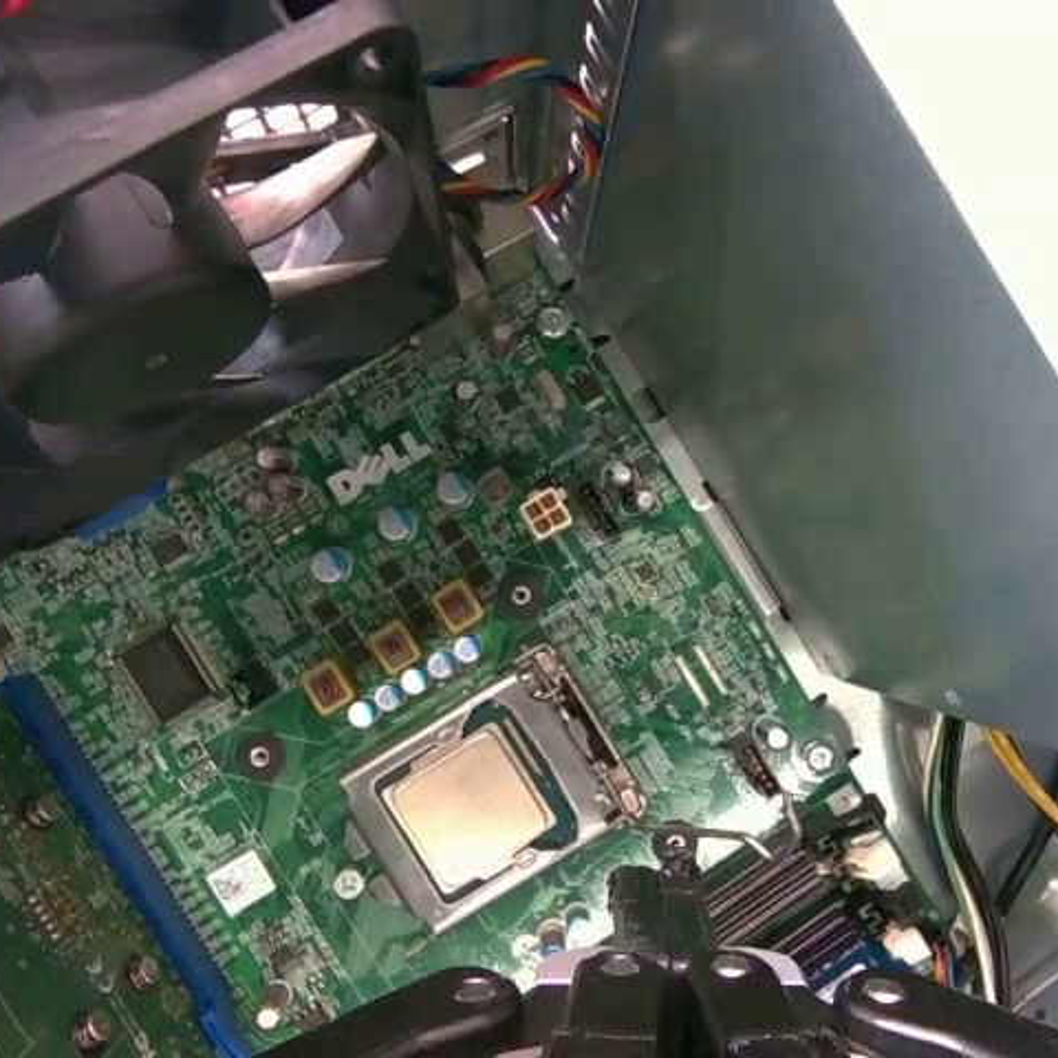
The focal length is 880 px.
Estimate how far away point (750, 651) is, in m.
0.23
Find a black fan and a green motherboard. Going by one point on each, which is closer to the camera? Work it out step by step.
Black fan: pixel (111, 309), depth ≈ 10.7 cm
Green motherboard: pixel (298, 662), depth ≈ 21.7 cm
Comparison: 10.7 < 21.7
Closer: black fan
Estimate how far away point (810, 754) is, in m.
0.23
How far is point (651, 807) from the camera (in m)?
0.22
